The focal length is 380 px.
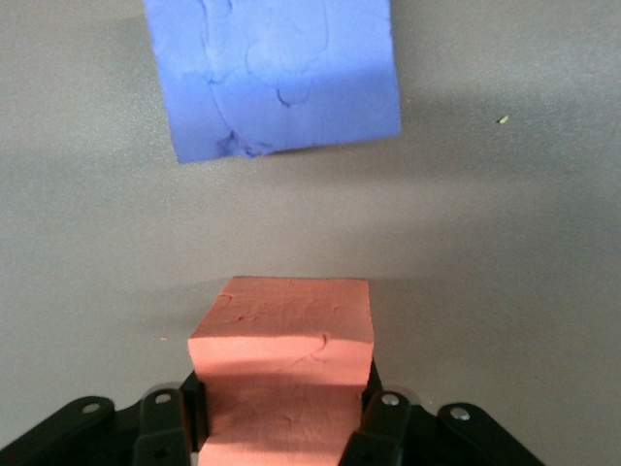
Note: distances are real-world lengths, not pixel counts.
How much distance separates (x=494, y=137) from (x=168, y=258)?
0.151 metres

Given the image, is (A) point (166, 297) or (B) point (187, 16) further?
(A) point (166, 297)

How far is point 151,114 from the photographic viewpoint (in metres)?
0.157

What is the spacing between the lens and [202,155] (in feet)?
0.336

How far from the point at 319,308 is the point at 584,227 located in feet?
0.391

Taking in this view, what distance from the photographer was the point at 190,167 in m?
0.162

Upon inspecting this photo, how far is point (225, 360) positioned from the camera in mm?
126

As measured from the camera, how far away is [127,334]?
187mm

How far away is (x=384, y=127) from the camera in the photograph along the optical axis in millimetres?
99

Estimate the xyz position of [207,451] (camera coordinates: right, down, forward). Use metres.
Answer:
(-0.039, 0.078, 0.136)

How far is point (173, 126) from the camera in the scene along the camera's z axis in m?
0.099

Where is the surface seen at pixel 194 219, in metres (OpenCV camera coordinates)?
(-0.053, -0.008, 0.168)

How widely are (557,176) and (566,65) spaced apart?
0.042m

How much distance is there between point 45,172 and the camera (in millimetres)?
166

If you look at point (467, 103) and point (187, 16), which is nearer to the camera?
point (187, 16)

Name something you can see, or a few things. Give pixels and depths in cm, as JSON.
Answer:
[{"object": "orange block", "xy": [287, 375], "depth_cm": 12.8}]

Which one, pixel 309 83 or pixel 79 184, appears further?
pixel 79 184

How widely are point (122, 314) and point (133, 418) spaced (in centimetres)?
8.5
